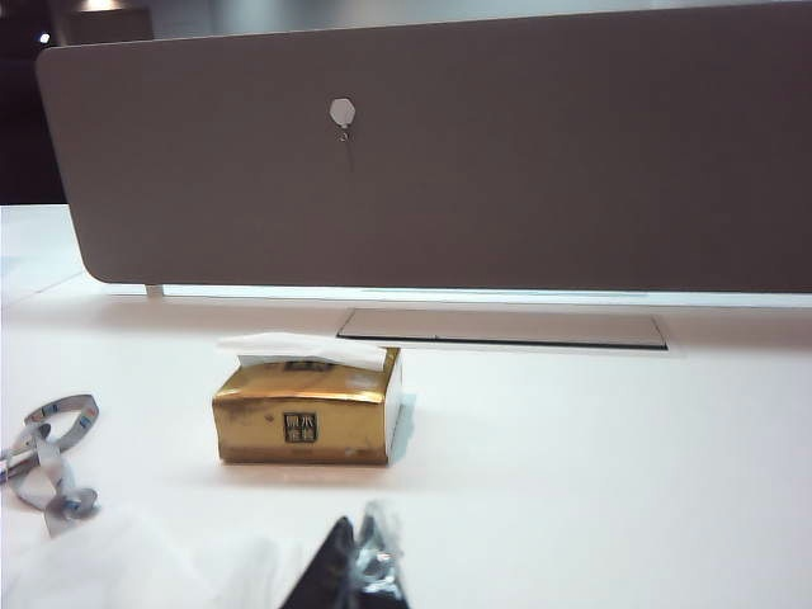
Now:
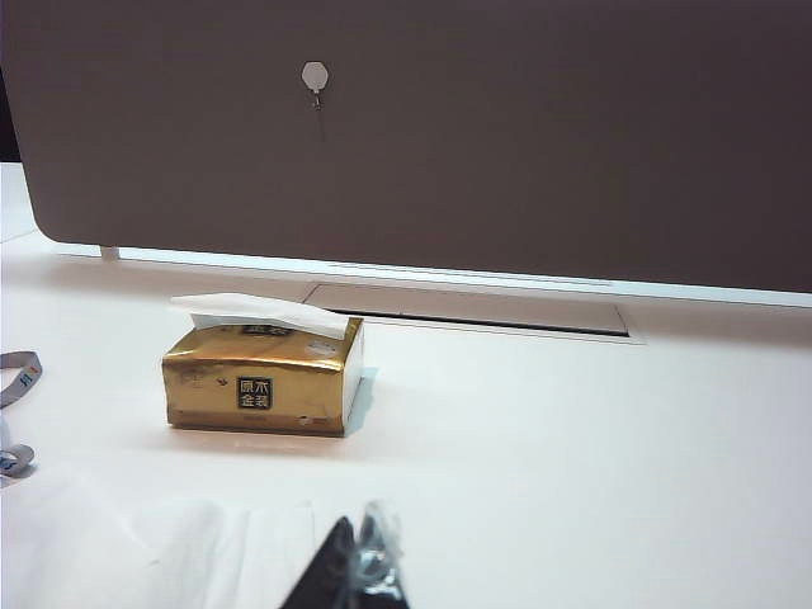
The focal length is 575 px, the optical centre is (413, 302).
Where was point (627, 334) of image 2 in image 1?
[665, 347]
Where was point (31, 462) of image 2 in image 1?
[94, 503]
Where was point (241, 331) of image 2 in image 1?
[285, 368]
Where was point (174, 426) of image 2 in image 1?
[226, 462]
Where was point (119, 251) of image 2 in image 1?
[164, 289]
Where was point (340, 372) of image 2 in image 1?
[381, 404]
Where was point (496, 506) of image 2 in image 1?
[542, 533]
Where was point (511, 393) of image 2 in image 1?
[551, 415]
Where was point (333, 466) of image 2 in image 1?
[379, 496]
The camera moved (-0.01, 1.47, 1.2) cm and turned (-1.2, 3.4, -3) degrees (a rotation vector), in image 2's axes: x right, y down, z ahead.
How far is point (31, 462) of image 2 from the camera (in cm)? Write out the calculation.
Same point in image 1: (94, 503)
Lens distortion: small
Corrected for the turn = (94, 503) rotated by (1.2, -3.4, 3) degrees = (40, 478)
Disparity in y = 478 - 462 = 16 px
Pixels from centre = 478 - 302 = 176 px
Depth = (focal length * move down - pixels from centre * move ahead) / disparity = (575 * 1.47 - 176 * 1.2) / 16 = (845.25 - 211.2) / 16 = 634.05 / 16 = 39.6 cm
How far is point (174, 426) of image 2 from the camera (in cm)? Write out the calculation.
Same point in image 1: (226, 462)
Lens distortion: small
Corrected for the turn = (226, 462) rotated by (1.2, -3.4, 3) degrees = (181, 441)
Disparity in y = 441 - 426 = 15 px
Pixels from centre = 441 - 302 = 139 px
Depth = (focal length * move down - pixels from centre * move ahead) / disparity = (575 * 1.47 - 139 * 1.2) / 15 = (845.25 - 166.8) / 15 = 678.45 / 15 = 45.2 cm
